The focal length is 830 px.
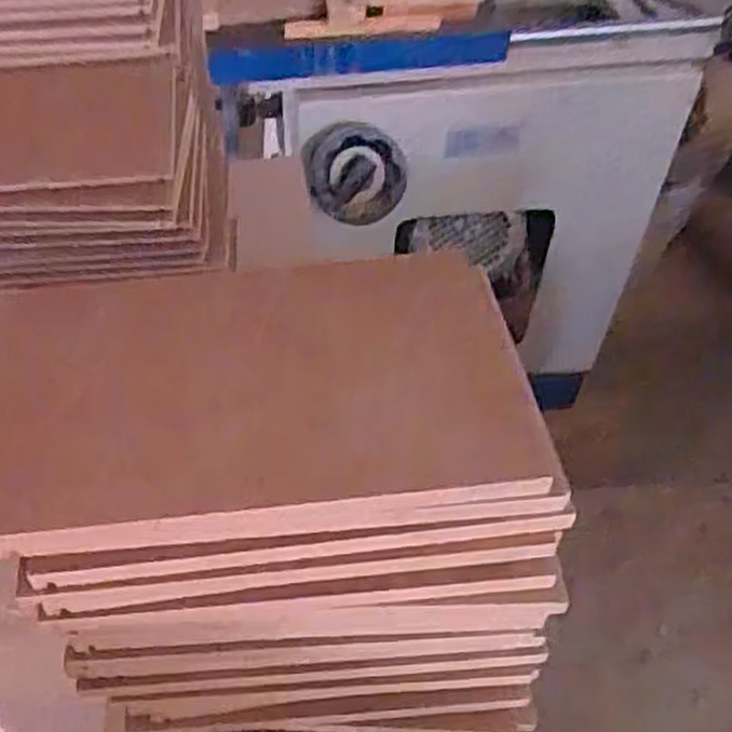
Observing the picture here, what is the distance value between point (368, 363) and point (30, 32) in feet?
1.183

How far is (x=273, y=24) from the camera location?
997 millimetres

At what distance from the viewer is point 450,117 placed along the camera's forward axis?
1100mm

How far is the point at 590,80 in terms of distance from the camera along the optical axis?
1.109 meters

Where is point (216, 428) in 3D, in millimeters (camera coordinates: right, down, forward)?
(-56, 23, 297)

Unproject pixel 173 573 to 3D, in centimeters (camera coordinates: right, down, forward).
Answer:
(-7.1, 7.6, 28.9)

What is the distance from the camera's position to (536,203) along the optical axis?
121.4cm

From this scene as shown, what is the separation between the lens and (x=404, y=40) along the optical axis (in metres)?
1.000

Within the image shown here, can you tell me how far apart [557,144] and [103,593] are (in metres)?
1.004

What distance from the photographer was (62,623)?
0.299m

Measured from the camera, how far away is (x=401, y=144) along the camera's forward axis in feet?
3.646

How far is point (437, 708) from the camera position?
0.407 meters

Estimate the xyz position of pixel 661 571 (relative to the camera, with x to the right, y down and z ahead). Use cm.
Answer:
(16.6, 12.0, 49.5)

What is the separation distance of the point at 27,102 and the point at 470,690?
0.457 meters

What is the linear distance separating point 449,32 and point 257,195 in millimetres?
303

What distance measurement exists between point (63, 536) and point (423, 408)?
0.438 feet

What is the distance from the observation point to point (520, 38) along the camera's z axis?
1.076 meters
